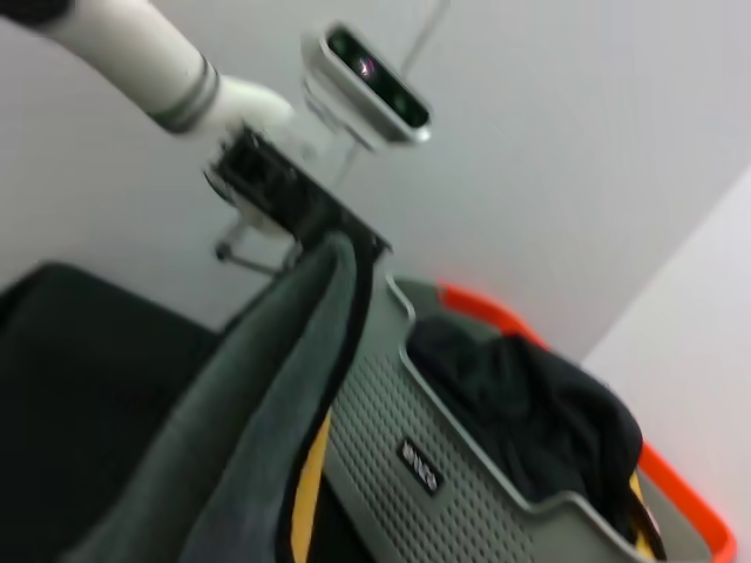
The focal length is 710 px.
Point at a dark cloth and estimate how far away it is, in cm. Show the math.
Location: (552, 425)
Edges: (441, 318), (628, 505)
Size in pixels = √((628 − 441)² + (505 − 318)²) = 264 px
True size ≈ 22.6 cm
Distance from the camera = focal length × true size / size in pixels = 710 × 22.6 / 264 = 60.8 cm
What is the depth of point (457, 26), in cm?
68.9
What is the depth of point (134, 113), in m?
0.69
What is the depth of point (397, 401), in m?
0.63
